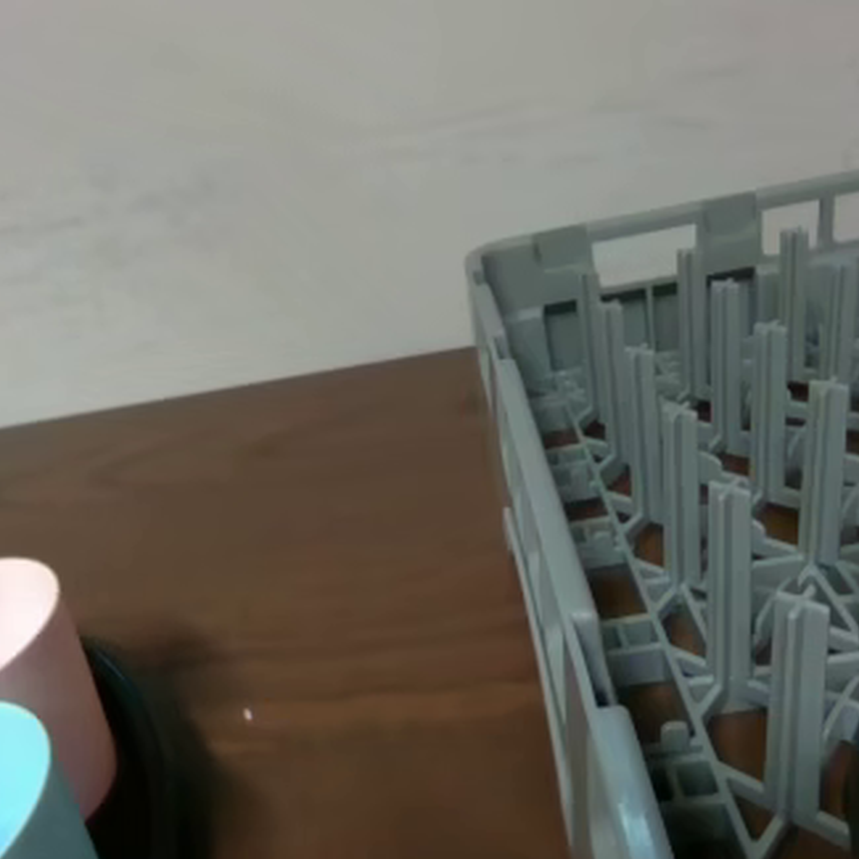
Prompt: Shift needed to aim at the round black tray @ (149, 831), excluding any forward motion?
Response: left by 8.6 centimetres, then down by 15.2 centimetres

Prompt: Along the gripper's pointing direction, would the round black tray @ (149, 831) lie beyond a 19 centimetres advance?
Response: no

